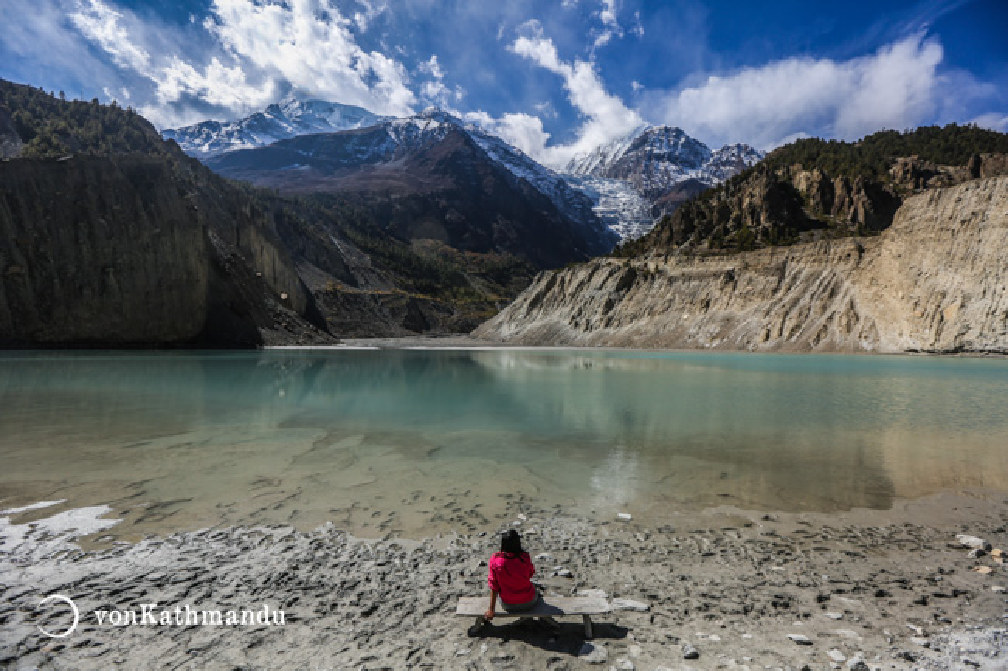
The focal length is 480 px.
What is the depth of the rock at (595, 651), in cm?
455.5
